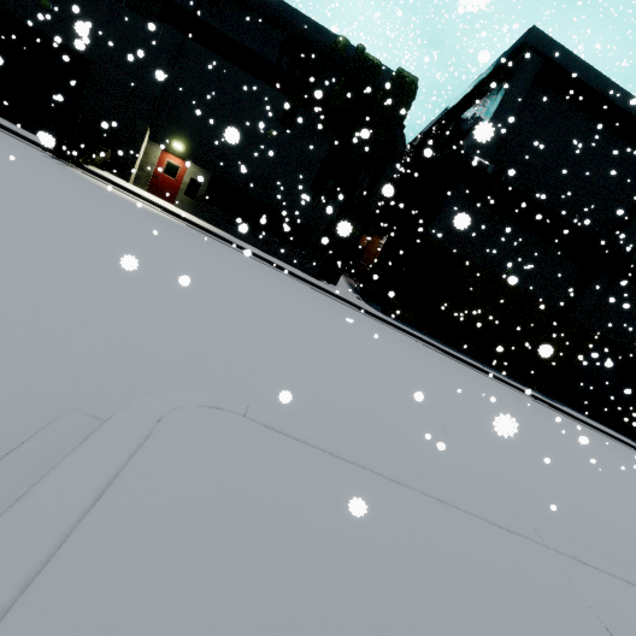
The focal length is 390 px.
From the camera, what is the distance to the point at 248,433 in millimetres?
4067

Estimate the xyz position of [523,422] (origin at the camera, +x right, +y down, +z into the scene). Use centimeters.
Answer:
(751, 384, 1354)

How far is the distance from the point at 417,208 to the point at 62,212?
2410 centimetres

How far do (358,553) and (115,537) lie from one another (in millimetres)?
1876

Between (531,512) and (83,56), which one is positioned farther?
(83,56)

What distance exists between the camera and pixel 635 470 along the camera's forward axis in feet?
51.1

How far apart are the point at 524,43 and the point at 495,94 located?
4009 millimetres

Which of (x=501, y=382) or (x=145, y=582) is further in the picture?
(x=501, y=382)

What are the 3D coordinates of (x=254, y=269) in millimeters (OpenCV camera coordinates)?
(-2614, -1974, 16432)

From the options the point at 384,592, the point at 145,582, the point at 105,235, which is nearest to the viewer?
the point at 145,582

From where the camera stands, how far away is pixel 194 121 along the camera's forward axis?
20427mm

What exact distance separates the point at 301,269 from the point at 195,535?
19853mm

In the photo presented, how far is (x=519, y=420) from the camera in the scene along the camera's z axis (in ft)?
44.0

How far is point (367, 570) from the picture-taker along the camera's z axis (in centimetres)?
298

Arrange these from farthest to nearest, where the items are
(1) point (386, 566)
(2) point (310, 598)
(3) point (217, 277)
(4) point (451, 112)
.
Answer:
1. (4) point (451, 112)
2. (3) point (217, 277)
3. (1) point (386, 566)
4. (2) point (310, 598)

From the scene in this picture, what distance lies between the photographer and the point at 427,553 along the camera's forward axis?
352cm

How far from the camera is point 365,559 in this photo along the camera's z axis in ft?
10.1

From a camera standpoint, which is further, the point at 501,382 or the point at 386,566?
the point at 501,382

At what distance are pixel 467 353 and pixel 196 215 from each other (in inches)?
697

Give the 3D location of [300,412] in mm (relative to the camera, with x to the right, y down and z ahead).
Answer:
(-256, 1449, 5761)

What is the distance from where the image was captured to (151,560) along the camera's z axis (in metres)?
2.27

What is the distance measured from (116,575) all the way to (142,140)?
22327 millimetres

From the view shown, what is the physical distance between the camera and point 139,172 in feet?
68.7
